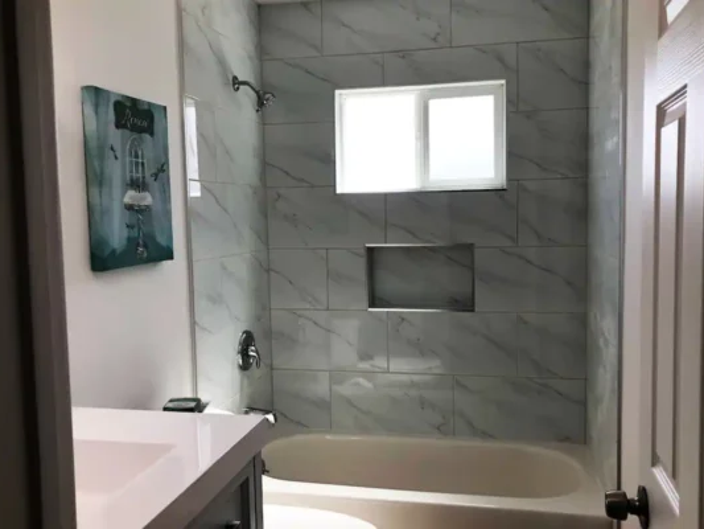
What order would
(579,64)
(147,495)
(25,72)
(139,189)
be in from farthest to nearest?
(579,64) → (139,189) → (147,495) → (25,72)

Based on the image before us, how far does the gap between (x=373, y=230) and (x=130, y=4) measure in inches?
58.7

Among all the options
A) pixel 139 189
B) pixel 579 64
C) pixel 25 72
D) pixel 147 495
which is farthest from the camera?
pixel 579 64

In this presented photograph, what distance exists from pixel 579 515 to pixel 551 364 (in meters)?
0.83

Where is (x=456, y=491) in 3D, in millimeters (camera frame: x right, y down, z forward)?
(478, 1039, 3208)

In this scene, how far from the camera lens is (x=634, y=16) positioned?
2.07m

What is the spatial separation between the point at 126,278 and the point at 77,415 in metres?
0.60

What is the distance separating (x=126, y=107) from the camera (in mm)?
2141

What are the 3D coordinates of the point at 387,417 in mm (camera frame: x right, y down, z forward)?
(172, 738, 3386)

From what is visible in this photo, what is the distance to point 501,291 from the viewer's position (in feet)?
10.4

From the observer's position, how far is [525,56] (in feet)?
10.0

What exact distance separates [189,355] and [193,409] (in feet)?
1.50

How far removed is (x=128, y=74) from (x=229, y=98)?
0.81 meters

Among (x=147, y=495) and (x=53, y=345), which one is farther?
(x=147, y=495)

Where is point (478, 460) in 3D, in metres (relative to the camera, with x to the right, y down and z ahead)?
(0.58, 0.90, 3.21)

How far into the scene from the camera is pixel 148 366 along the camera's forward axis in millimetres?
2335

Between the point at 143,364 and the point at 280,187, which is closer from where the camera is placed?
the point at 143,364

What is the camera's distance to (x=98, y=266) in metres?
2.00

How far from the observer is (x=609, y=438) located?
2.50 m

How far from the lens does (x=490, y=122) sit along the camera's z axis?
3.28 meters

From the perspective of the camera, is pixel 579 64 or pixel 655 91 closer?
pixel 655 91

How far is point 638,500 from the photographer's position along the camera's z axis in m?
1.26

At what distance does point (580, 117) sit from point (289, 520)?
204 centimetres
